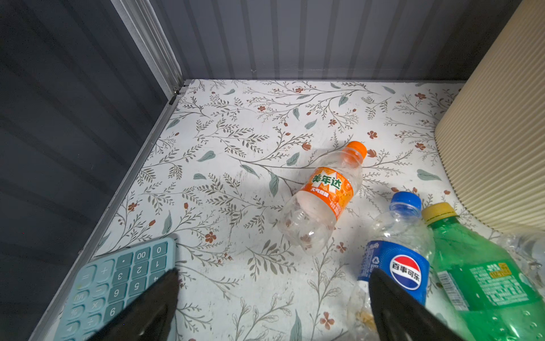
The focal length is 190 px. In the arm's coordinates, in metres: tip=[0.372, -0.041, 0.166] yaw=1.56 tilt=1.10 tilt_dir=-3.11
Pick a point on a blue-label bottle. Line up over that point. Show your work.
Blue-label bottle: at (404, 266)
Spot straight below the gripper: (281, 303)
Error right in the image ≈ 0.114 m
Error up in the image ≈ 0.022 m
Image right, in the arm's axes = (cos(yaw), sin(yaw)) = (cos(1.56), sin(1.56)) = (0.011, 1.000)
Image up, in the arm's axes = (-sin(yaw), cos(yaw)) = (-1.000, 0.011)
Move = error right × image right + error up × image up = 0.114 × (0.011, 1.000) + 0.022 × (-1.000, 0.011) = (-0.021, 0.114) m
New position = tip + move = (0.372, -0.041) + (-0.021, 0.114) = (0.351, 0.073) m
Length of the move = √((-0.021)² + 0.114²) = 0.116 m
Lined up to begin with (within 0.02 m)? 0.116 ≥ 0.02, so no
